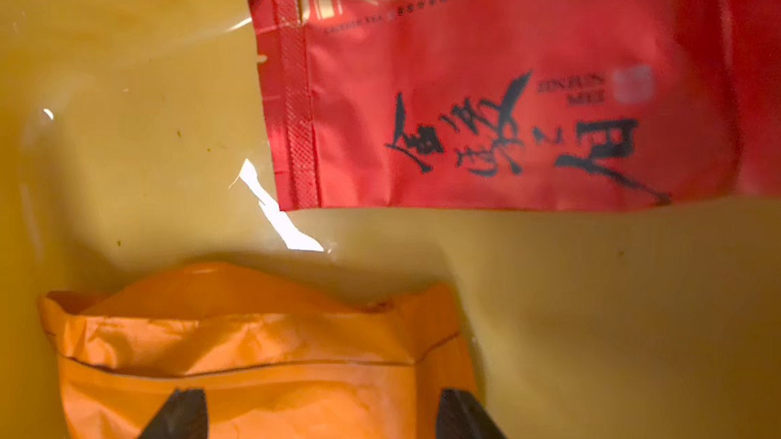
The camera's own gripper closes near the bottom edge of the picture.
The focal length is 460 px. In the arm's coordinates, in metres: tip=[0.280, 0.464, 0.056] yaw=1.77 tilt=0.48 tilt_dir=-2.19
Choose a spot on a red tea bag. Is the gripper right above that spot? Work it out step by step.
Red tea bag: pixel (566, 54)
Going straight down, the gripper lands at: (341, 393)
Error right in the picture ≈ 0.041 m
Error up in the picture ≈ 0.067 m
Picture right, in the arm's axes = (cos(yaw), sin(yaw)) = (cos(1.77), sin(1.77)) = (-0.198, 0.980)
Picture up, in the arm's axes = (-sin(yaw), cos(yaw)) = (-0.980, -0.198)
Move = error right × picture right + error up × picture up = 0.041 × (-0.198, 0.980) + 0.067 × (-0.980, -0.198) = (-0.074, 0.027) m
Target = tip + move = (0.280, 0.464) + (-0.074, 0.027) = (0.206, 0.491) m
Length of the move = √((-0.074)² + 0.027²) = 0.079 m
Lined up (within 0.02 m)? 0.079 ≥ 0.02, so no
